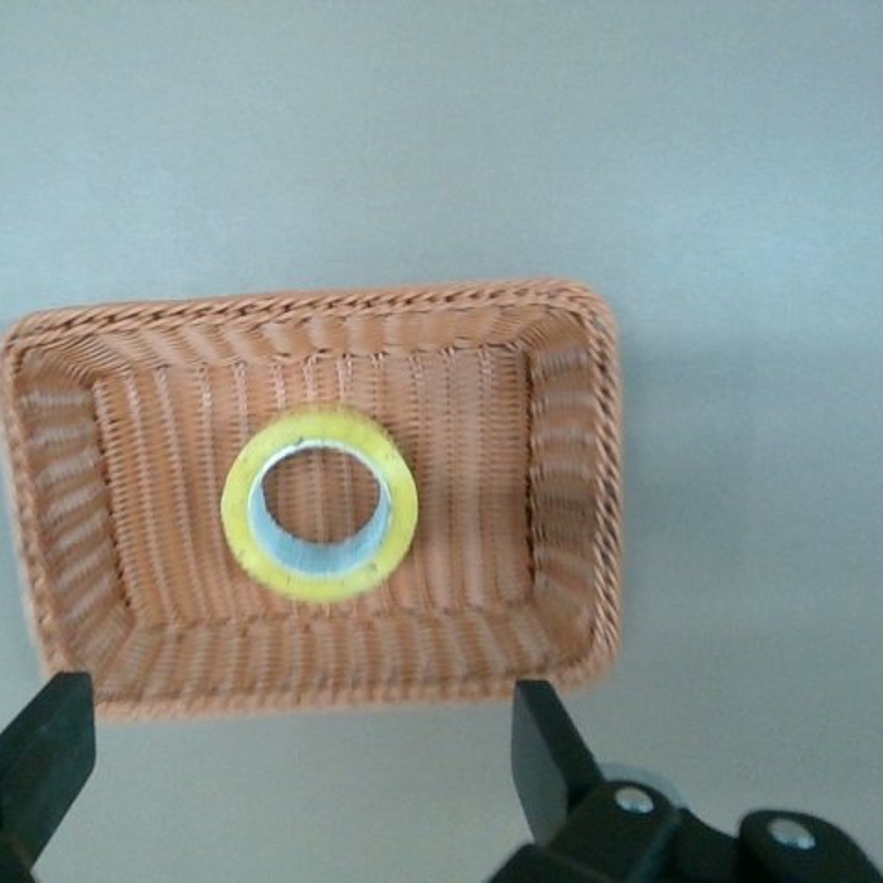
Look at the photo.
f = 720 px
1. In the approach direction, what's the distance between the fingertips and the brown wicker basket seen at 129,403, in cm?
29.4 centimetres
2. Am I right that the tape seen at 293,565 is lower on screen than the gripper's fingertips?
no
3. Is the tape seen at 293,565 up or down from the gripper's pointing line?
down
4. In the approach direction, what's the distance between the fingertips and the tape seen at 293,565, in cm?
26.6 centimetres
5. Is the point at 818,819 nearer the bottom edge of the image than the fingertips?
yes
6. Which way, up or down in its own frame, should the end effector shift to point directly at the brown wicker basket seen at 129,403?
up
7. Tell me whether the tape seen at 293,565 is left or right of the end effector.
left
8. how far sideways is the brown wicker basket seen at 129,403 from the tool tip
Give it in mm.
130 millimetres left
